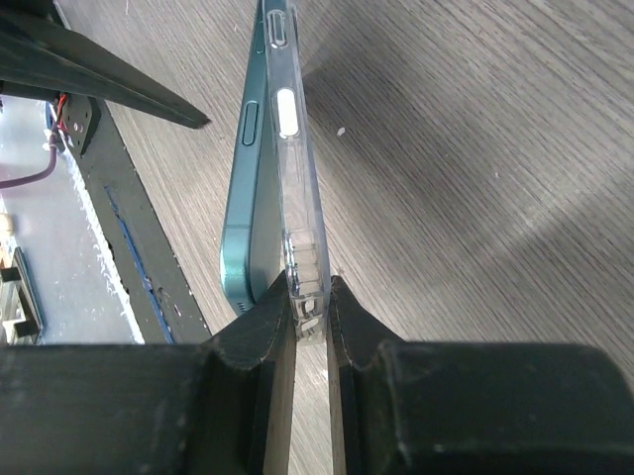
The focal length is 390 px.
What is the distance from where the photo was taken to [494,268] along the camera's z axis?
15.7cm

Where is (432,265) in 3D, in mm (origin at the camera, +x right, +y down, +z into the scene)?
(51, 13, 175)

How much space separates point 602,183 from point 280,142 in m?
0.110

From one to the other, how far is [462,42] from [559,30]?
35 mm

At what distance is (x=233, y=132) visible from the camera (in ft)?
0.855

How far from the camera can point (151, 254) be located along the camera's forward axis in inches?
14.06

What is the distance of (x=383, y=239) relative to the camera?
7.52 inches

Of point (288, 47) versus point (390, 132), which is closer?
point (288, 47)

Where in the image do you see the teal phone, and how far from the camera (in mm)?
(254, 208), 102 mm

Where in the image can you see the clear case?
[297,178]

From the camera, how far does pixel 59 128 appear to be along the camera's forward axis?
1.547ft

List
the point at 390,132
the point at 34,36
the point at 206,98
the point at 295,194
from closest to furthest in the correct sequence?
the point at 295,194, the point at 34,36, the point at 390,132, the point at 206,98

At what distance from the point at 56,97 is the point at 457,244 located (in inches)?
19.51

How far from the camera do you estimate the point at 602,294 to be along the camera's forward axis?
0.440 ft

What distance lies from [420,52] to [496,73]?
1.41 inches

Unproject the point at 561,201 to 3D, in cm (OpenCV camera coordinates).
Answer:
(8.8, -1.3, 14.0)

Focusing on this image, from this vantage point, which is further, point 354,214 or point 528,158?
point 354,214

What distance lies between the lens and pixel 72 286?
1.680 ft

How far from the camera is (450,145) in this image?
0.541 ft
